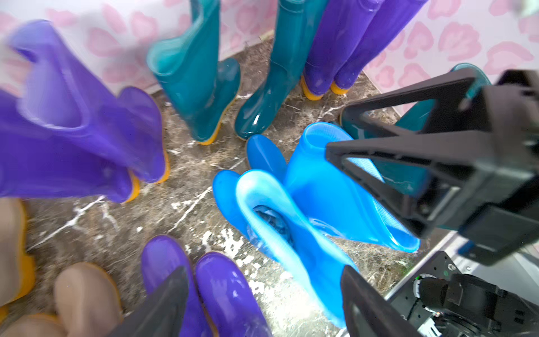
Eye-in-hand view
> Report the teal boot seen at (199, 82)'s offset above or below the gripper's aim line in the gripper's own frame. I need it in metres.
It's 0.067 metres up.
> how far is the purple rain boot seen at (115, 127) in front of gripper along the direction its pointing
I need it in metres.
0.206 metres or so.
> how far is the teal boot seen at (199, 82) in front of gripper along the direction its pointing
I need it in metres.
0.252 metres or so.
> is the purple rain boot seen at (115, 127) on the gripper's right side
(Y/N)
N
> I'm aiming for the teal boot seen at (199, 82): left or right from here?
The answer is left.
